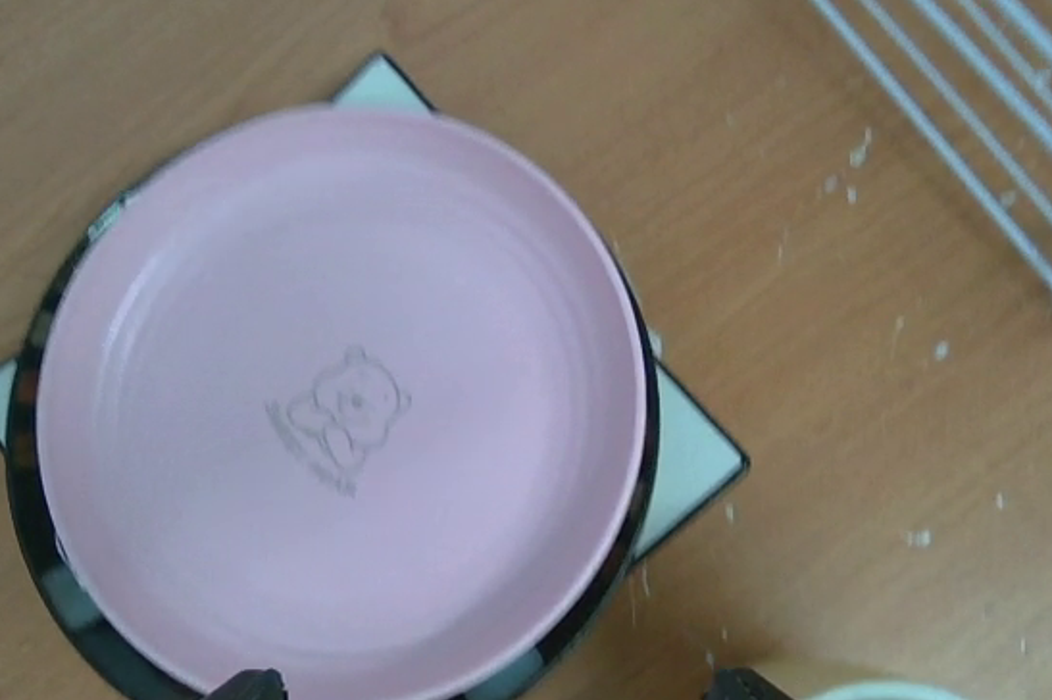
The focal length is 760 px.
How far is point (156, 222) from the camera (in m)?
0.259
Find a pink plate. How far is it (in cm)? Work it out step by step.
Position in the image: (341, 410)
Endpoints: (52, 327), (631, 491)
Size in pixels = √((631 − 52)² + (491 − 327)²) = 602 px
Actual size ≈ 19.9 cm
Depth = focal length × actual size ÷ size in pixels = 760 × 19.9 ÷ 602 = 25.1 cm
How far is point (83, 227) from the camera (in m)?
0.322
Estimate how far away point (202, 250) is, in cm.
26.6
